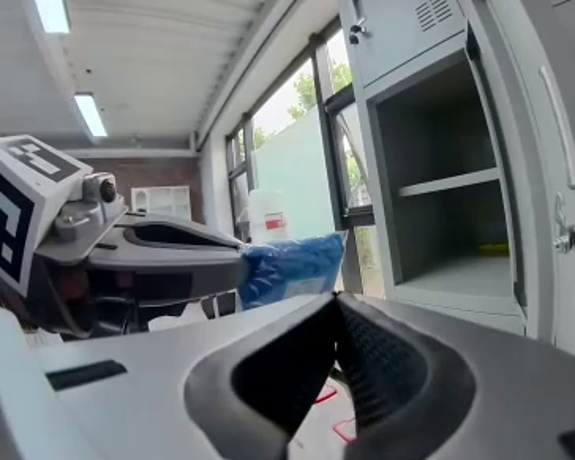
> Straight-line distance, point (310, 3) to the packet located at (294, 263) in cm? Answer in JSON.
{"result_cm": 195}
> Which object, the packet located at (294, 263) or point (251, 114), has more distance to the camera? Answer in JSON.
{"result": "point (251, 114)"}
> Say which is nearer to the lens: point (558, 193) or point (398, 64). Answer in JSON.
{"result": "point (558, 193)"}
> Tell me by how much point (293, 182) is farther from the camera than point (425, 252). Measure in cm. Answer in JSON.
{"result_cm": 169}
